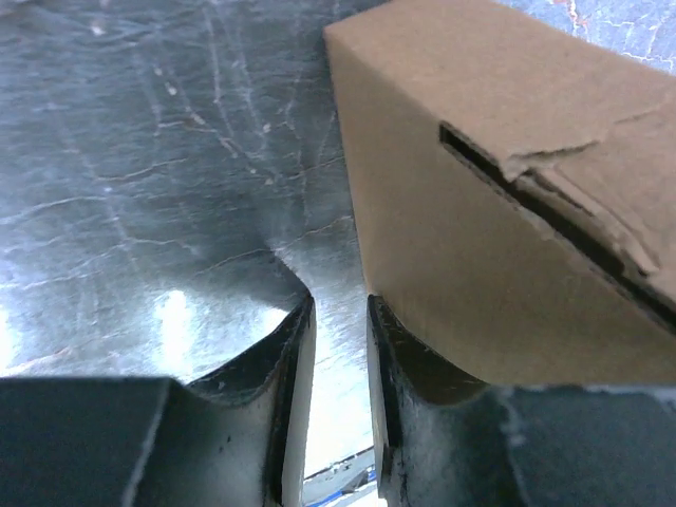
Q: Which would the camera see as farther away: pixel (161, 59) or pixel (190, 355)?
A: pixel (190, 355)
Q: Quick sanity check: pixel (99, 269) more than 20 cm out from the camera? (Y/N)
A: N
Q: Estimate, in the real 3D scene, the distance from pixel (562, 363) to pixel (161, 59). I need it in centimeters. Leave out the unit.
A: 8.9
Q: Do you think pixel (231, 148) or pixel (562, 363) is closer to the camera?
A: pixel (562, 363)
